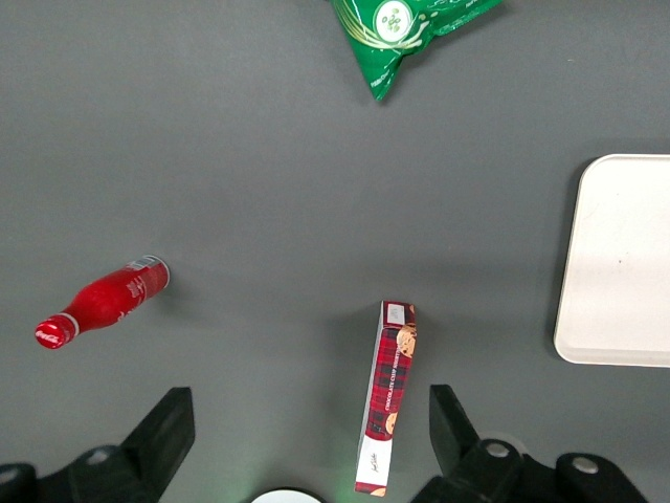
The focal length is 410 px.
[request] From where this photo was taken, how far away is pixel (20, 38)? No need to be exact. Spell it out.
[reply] Four hundred seventy-four millimetres
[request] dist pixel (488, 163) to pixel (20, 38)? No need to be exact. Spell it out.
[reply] Five hundred sixty-nine millimetres
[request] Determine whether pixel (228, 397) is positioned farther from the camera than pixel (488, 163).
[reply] Yes
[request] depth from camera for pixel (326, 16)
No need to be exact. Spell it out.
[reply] Four hundred fifty-two millimetres
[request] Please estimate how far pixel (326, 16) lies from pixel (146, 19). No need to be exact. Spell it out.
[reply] Two hundred seven millimetres
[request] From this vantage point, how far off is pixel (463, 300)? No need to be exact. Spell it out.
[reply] Five hundred twenty-eight millimetres
